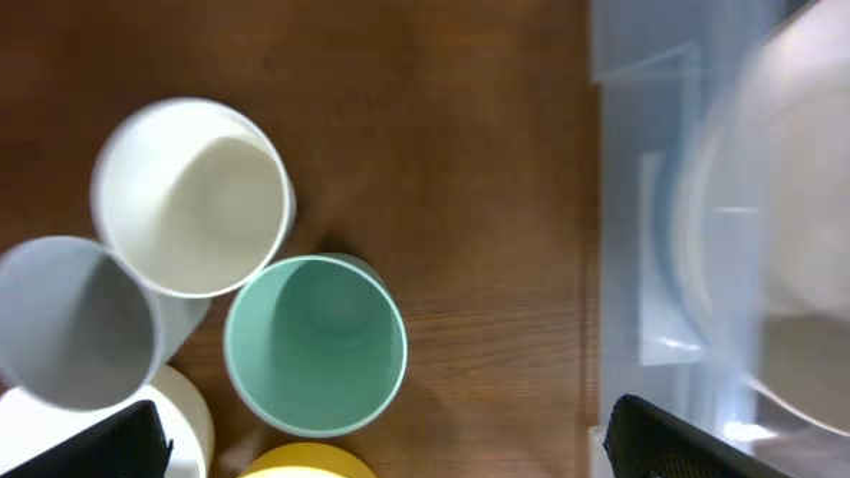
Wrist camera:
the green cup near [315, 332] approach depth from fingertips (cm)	15.8
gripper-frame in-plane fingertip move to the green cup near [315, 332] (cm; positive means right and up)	[-4.4, -8.8]
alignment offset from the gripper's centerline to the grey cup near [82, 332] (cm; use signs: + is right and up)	[-16.0, -6.7]
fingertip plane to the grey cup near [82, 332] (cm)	12.8
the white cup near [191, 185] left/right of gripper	left
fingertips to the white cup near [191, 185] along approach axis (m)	0.168
